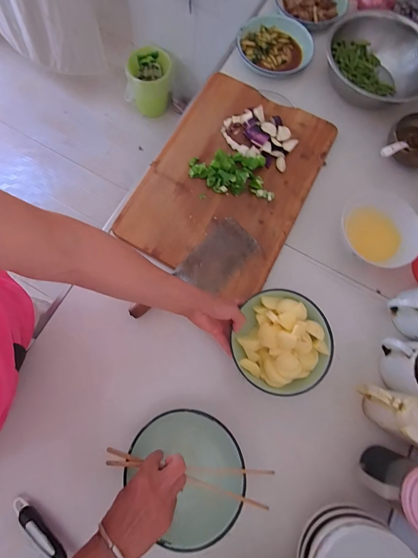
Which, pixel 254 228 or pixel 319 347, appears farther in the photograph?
pixel 254 228

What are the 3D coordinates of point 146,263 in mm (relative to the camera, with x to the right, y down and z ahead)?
(-84, -23, 386)

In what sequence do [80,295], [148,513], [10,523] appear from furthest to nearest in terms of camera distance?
[80,295] → [10,523] → [148,513]

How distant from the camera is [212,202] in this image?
1.993 feet

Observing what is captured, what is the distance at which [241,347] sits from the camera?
53.3 cm

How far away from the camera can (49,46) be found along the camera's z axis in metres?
1.202

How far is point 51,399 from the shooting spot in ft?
2.203

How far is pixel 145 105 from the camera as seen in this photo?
4.344 ft

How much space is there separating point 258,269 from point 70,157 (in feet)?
4.068

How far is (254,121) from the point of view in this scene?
0.625 m

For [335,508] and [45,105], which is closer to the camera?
[335,508]

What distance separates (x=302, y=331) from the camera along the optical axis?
1.713 ft

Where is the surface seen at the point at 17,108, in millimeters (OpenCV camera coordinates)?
(-936, -835, 1316)

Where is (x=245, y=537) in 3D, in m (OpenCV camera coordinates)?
(0.051, 0.394, 0.508)

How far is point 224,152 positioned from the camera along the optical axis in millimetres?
605

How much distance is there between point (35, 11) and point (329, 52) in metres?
1.183

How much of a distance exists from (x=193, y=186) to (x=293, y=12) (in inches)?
22.04

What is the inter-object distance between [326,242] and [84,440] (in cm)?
70.2

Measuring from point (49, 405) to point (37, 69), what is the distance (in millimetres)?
1472

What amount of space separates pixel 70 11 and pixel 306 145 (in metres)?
1.153

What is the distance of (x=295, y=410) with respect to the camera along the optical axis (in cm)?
61.1

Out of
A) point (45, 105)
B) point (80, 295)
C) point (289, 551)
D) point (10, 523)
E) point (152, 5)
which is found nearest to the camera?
point (289, 551)

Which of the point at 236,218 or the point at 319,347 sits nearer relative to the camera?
the point at 319,347
